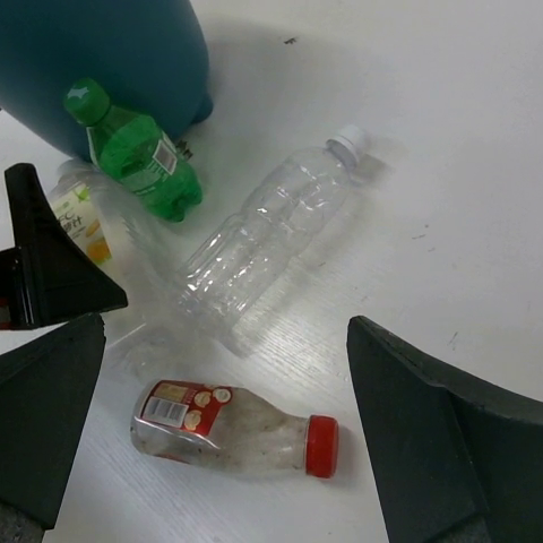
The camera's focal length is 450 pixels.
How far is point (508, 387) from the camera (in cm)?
29.8
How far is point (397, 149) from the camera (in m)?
0.391
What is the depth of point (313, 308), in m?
0.366
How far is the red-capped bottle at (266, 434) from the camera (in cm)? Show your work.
True size: about 14.7 cm
Opposite edges: (134, 414), (338, 446)
Size in the image = sqrt((338 - 134)^2 + (446 - 414)^2) = 206 px
Distance = focal length * true size / size in the image = 450 * 14.7 / 206 = 32.1 cm
